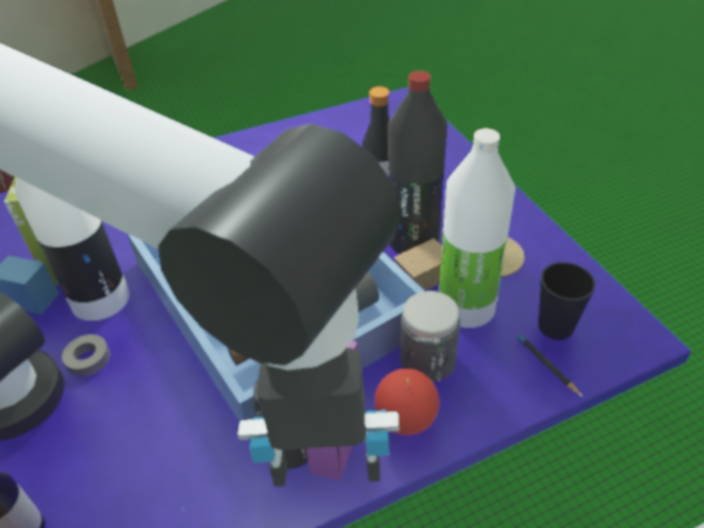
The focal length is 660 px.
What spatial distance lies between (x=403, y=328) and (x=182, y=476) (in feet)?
1.094

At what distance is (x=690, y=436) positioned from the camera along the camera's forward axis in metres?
1.879

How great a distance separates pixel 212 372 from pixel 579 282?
53.2 centimetres

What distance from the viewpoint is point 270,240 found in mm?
332

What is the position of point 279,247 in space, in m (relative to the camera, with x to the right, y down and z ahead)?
(-0.037, -0.008, 0.331)

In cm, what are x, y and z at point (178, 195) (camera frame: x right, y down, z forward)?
(-9.8, -3.9, 37.2)

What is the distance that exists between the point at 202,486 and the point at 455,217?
0.463 metres

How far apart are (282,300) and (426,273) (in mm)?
694

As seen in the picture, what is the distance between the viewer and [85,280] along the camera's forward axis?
0.966 m

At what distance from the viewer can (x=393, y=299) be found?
1.013m

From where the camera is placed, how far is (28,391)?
89.0 centimetres

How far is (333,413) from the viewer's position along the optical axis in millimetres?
460

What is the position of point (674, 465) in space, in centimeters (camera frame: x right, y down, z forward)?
(89.9, 56.0, 181.9)

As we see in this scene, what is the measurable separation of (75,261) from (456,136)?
778 millimetres

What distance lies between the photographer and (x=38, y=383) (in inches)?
35.46

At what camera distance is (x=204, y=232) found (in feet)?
1.089

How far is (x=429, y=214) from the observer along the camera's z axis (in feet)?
3.392
